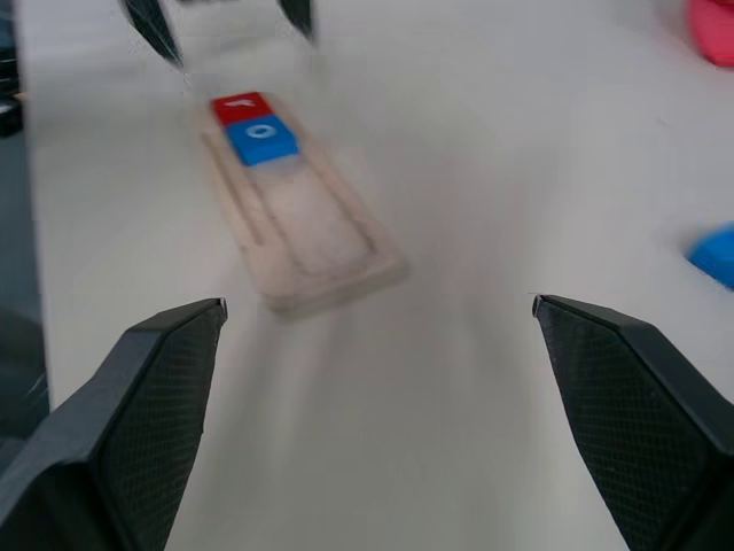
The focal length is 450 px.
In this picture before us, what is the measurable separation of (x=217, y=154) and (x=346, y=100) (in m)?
0.093

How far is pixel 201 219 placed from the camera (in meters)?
0.210

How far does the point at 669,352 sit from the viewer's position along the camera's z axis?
6.9 cm

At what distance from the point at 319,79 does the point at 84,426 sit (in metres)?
0.292

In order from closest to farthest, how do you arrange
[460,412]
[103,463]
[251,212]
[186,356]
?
[103,463], [186,356], [460,412], [251,212]

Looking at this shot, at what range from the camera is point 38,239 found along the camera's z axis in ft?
0.678

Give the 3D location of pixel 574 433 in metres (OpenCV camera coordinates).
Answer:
(0.041, 0.031, 0.087)

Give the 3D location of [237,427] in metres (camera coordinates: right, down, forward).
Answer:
(-0.039, 0.048, 0.142)

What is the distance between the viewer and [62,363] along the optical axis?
160 millimetres

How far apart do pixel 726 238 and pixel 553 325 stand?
0.148 metres

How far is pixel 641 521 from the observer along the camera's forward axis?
6.6 cm

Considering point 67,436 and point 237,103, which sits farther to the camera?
point 237,103

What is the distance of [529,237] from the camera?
20.1cm

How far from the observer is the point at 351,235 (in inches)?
7.88

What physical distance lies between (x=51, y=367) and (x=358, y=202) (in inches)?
5.51

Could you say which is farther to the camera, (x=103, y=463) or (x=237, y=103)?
(x=237, y=103)

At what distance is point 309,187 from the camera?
0.735ft

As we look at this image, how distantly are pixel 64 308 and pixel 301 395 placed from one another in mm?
105

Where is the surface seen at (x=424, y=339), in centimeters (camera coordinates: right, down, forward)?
(2.3, 2.3, 16.4)

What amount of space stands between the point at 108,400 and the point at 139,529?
1.9cm

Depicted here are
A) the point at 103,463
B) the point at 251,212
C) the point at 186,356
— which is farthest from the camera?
the point at 251,212

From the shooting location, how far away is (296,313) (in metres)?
0.172

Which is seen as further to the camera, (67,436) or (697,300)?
(697,300)
